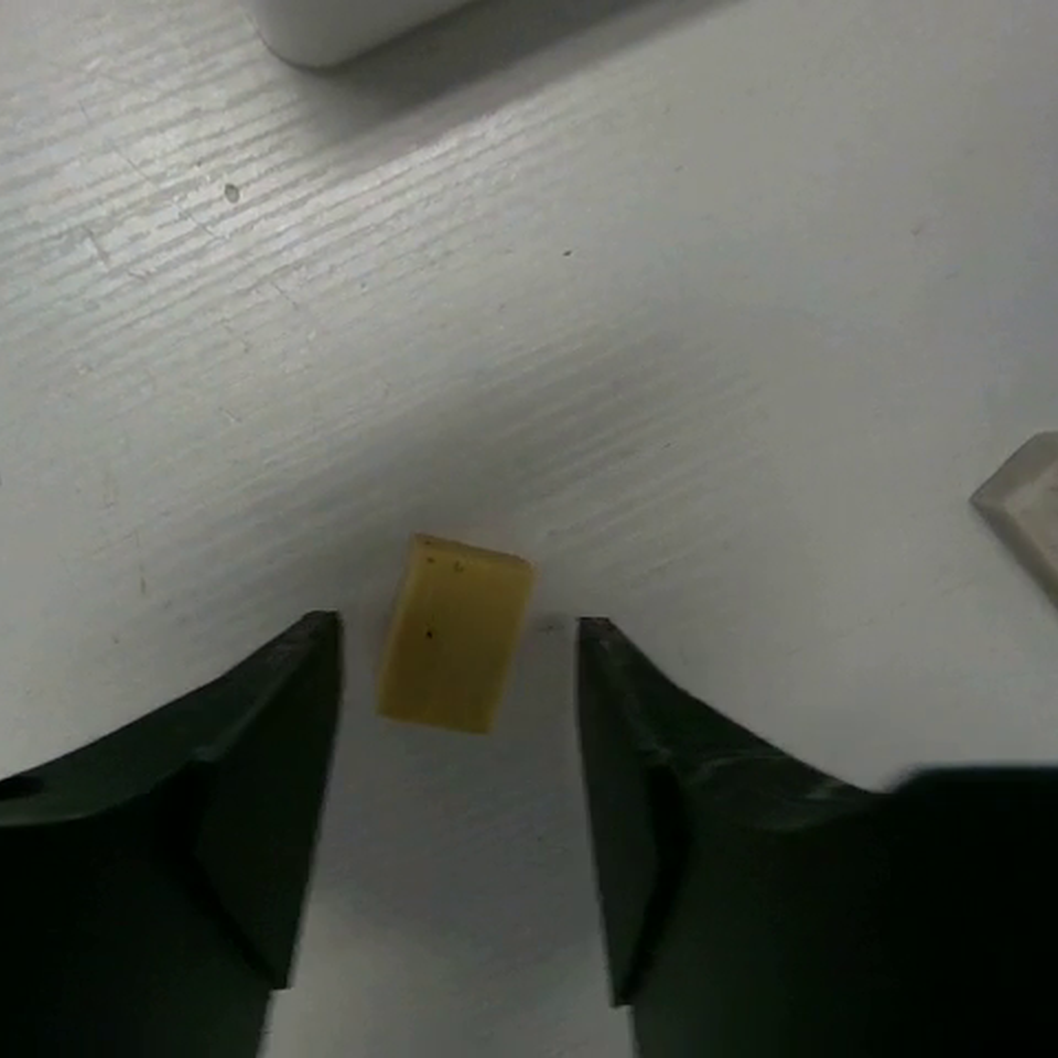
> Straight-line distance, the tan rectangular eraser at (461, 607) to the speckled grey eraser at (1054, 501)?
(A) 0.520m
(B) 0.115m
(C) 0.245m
B
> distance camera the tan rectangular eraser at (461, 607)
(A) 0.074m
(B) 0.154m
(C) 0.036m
B
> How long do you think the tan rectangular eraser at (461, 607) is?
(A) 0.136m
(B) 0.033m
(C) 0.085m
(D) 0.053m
B
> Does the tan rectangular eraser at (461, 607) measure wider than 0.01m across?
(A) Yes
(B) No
A
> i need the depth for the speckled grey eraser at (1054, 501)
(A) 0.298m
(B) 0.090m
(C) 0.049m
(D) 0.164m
D
